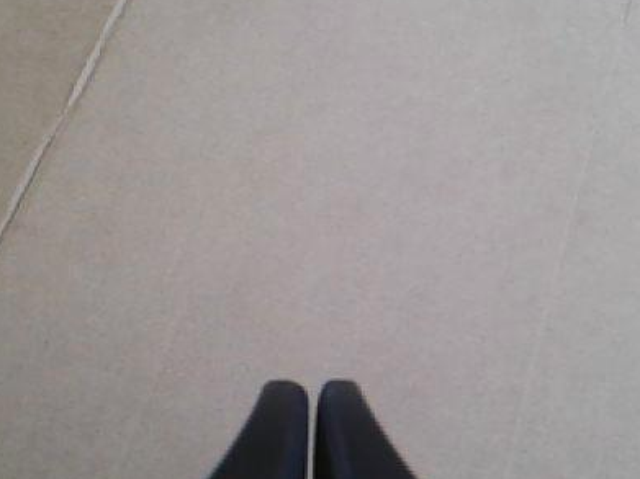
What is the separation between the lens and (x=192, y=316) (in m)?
0.272

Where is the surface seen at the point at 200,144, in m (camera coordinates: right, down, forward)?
(-0.043, -0.034, 0.290)

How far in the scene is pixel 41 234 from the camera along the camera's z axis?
27.6 cm

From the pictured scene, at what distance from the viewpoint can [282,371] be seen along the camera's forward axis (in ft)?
0.882

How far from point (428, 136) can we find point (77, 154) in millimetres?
127

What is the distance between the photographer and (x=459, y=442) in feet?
0.880

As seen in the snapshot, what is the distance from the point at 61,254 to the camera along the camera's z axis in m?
0.274

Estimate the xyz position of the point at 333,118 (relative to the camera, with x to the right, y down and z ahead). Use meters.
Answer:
(0.005, -0.045, 0.297)

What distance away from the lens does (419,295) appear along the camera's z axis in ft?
0.922

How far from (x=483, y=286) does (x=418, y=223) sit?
0.032 metres

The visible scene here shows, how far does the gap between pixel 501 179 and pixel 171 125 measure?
12.2 centimetres

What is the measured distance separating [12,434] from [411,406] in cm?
12.9

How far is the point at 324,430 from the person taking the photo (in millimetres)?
101

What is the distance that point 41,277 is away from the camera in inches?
10.69

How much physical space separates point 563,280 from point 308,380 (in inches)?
3.81

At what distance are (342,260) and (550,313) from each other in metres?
0.074

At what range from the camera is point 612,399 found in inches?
10.89

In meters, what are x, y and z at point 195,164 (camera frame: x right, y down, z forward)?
(-0.045, -0.027, 0.288)
